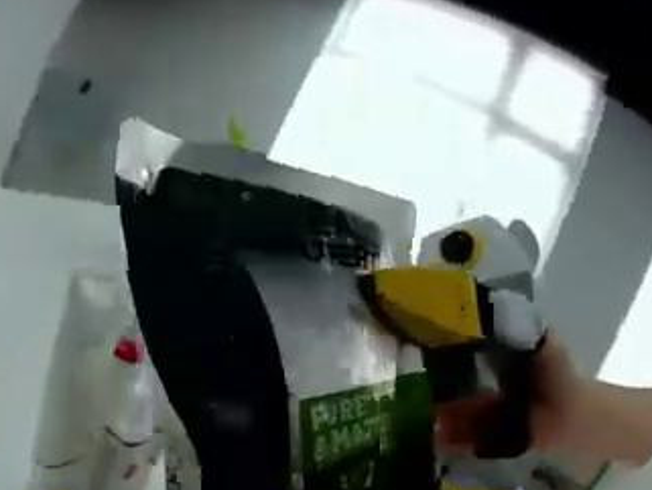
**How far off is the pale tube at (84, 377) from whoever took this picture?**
0.23m

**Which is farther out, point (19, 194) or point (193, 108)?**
Point (193, 108)

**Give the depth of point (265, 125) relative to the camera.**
2.61m

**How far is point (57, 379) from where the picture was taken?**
0.22m

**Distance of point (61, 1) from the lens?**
2.11m

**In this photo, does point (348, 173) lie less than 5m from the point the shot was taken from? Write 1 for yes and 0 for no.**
1

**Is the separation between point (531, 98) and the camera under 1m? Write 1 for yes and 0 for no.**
0

